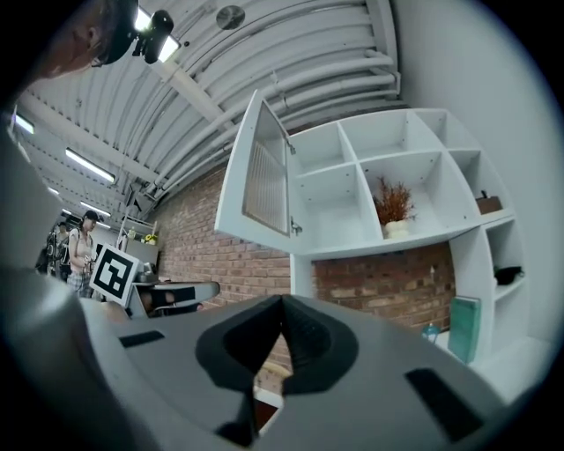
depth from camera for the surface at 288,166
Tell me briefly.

From where the picture was taken, the surface at 288,166 is about 549 mm away.

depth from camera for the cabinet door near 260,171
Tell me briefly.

From where the picture was taken, the cabinet door near 260,171 is about 342 mm away.

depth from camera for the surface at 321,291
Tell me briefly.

From where the picture was taken, the surface at 321,291 is about 636 mm away.

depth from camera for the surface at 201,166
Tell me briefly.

From where the picture was taken, the surface at 201,166 is about 1475 mm away.

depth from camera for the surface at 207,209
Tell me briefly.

From where the picture was taken, the surface at 207,209 is about 1323 mm away.

